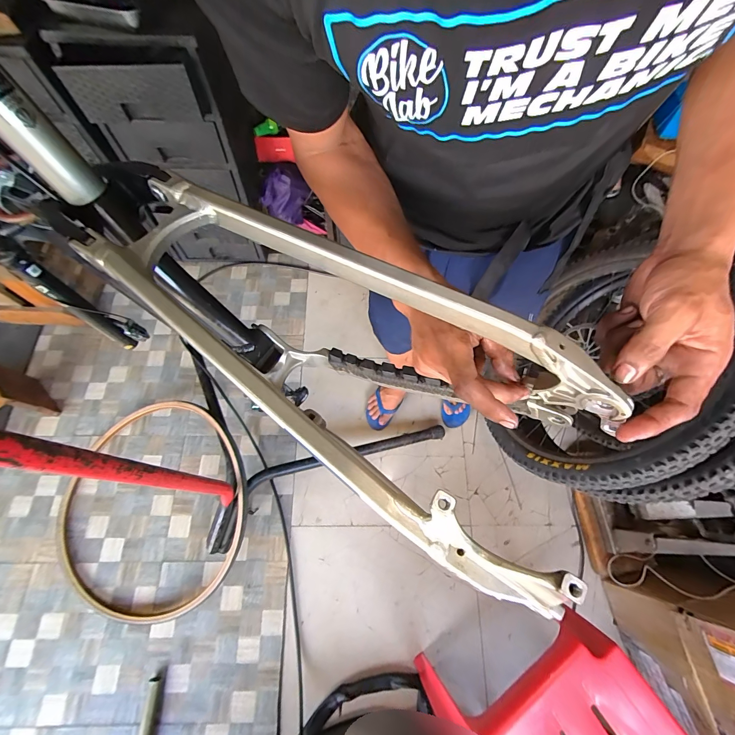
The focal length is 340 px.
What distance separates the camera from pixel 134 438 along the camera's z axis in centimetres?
120.2

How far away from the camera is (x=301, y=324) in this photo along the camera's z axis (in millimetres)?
1371

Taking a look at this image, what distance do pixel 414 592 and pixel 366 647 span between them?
0.669ft

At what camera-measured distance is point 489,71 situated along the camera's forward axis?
0.661 ft

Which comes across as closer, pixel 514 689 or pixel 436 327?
pixel 436 327

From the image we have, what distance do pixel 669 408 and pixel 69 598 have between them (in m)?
1.501

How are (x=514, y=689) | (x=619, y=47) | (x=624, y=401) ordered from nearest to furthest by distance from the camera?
(x=619, y=47) → (x=624, y=401) → (x=514, y=689)

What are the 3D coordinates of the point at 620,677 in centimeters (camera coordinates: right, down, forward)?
(48.1, 58.9, 65.2)

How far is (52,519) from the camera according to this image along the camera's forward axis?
1.099 metres

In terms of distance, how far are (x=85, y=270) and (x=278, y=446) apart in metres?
1.015

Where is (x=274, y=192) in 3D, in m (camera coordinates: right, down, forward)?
(-0.340, -0.638, 1.251)

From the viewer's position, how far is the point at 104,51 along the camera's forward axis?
863 millimetres

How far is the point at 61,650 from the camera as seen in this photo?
985 millimetres

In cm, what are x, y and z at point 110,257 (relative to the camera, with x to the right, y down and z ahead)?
(-20.5, -8.8, 27.4)

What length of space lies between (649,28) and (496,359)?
0.224 m

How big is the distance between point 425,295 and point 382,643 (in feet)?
3.730

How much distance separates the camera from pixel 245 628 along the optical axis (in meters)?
1.011

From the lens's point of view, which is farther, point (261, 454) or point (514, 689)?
point (261, 454)

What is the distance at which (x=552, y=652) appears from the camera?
27.22 inches

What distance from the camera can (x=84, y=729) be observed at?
929 mm

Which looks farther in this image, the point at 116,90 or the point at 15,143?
the point at 116,90

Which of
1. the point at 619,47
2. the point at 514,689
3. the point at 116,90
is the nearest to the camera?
the point at 619,47

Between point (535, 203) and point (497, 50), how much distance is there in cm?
20.0
